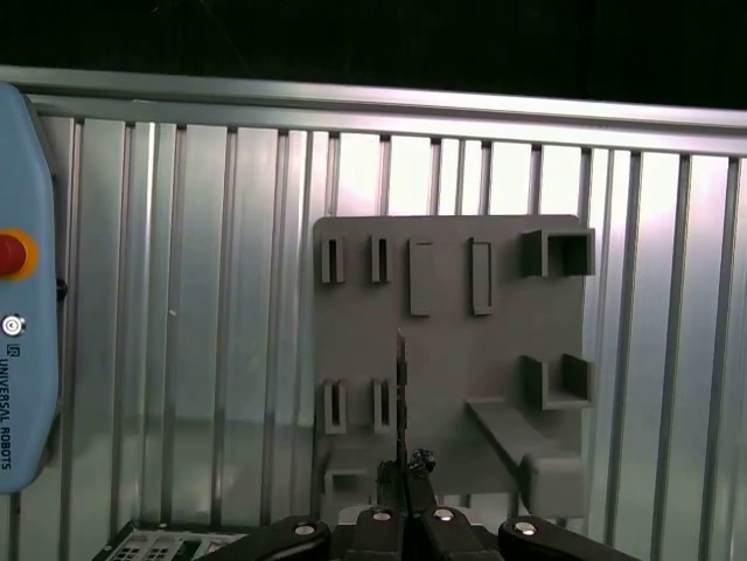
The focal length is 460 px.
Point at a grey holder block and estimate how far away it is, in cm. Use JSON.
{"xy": [564, 385], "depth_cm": 35.5}
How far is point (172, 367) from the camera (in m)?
0.358
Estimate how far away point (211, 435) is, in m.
0.361
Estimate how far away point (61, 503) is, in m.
0.359
